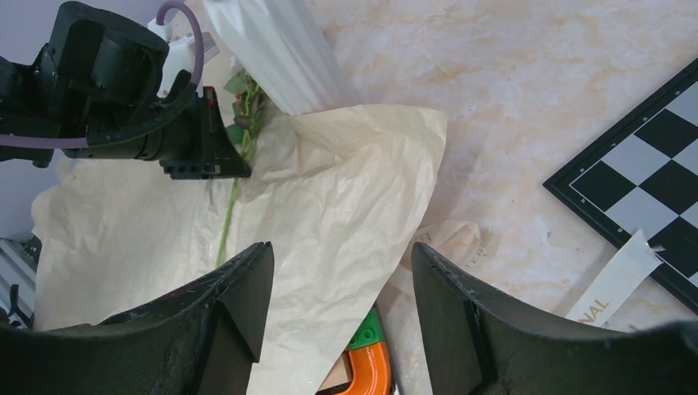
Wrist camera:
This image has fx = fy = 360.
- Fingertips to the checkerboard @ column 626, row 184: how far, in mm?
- 287mm
